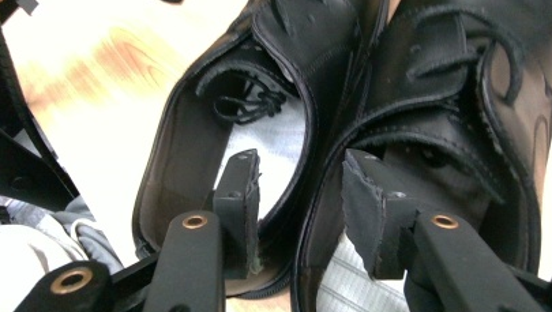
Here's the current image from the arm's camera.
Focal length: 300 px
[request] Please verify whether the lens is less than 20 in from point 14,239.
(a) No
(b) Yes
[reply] b
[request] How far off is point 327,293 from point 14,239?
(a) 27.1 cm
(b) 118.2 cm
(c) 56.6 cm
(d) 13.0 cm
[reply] a
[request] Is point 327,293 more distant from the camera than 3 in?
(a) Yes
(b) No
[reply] a
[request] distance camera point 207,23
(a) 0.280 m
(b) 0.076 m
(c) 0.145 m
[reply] a
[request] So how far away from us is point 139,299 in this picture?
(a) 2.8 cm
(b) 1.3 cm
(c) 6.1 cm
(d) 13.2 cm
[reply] c
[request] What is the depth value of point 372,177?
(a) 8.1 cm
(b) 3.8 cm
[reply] a
